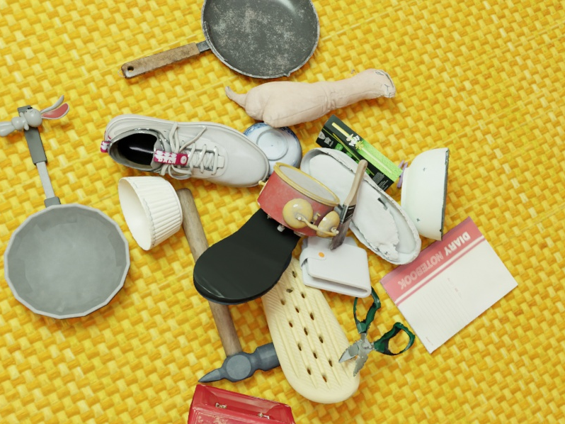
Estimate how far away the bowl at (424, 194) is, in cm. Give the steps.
Edges: (435, 148), (429, 239)
Physical size across the line of sight: about 15.1 cm
Apparent size = sqrt((435 - 429)^2 + (239 - 148)^2) = 91 px
Focal length: about 650 px
Distance = focal length * physical size / apparent size = 650 * 15.1 / 91 = 107.9 cm
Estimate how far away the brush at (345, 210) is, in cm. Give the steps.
Edges: (362, 160), (332, 249)
Physical size across the line of sight: about 15.0 cm
Apparent size = sqrt((362 - 332)^2 + (249 - 160)^2) = 94 px
Distance = focal length * physical size / apparent size = 650 * 15.0 / 94 = 103.7 cm
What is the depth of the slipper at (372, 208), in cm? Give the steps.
Edges: (316, 148), (411, 261)
Physical size across the line of sight: about 24.5 cm
Apparent size = sqrt((411 - 316)^2 + (261 - 148)^2) = 148 px
Distance = focal length * physical size / apparent size = 650 * 24.5 / 148 = 107.6 cm
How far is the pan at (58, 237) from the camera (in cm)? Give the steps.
Edges: (5, 120), (88, 314)
Physical size across the line of sight: about 32.5 cm
Apparent size = sqrt((88 - 5)^2 + (314 - 120)^2) = 211 px
Distance = focal length * physical size / apparent size = 650 * 32.5 / 211 = 100.1 cm
